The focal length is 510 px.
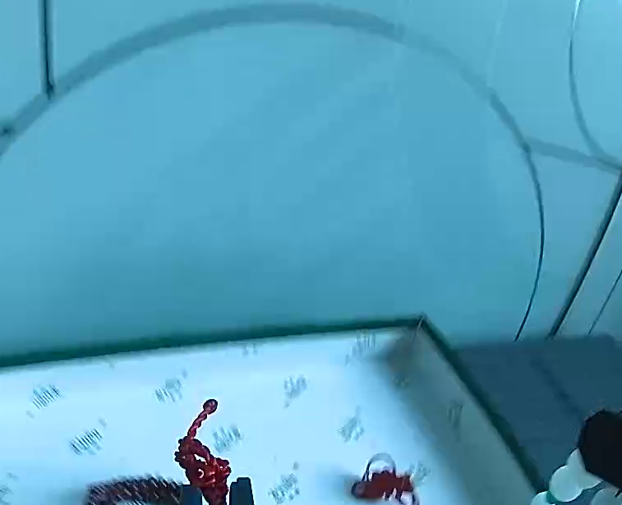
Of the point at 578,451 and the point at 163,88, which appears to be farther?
the point at 163,88

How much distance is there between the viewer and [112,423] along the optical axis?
0.248 m

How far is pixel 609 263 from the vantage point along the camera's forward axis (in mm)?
493

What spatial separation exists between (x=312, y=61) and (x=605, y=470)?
0.237 meters

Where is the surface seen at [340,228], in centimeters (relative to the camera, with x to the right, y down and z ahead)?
(1.9, -1.6, 32.9)

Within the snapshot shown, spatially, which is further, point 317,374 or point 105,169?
point 317,374

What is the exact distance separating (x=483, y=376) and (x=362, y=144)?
187 mm

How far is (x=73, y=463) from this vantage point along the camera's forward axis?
0.720 feet

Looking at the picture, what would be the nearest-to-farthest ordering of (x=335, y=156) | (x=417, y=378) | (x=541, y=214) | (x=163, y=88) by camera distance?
1. (x=163, y=88)
2. (x=335, y=156)
3. (x=417, y=378)
4. (x=541, y=214)

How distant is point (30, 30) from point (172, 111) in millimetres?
86

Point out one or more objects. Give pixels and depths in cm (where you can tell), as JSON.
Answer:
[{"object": "white-lined tray", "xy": [445, 392], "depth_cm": 30.6}, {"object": "red knotted cord charm", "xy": [207, 474]}]

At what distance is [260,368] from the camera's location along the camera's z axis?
29.9 centimetres

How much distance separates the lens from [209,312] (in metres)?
0.323

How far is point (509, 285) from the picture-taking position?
0.426m

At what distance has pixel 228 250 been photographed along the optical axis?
12.07 inches

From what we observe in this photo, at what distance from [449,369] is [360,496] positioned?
0.105 meters

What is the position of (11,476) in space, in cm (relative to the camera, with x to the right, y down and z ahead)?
(-15.1, 10.9, 20.2)

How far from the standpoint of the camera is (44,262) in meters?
0.263
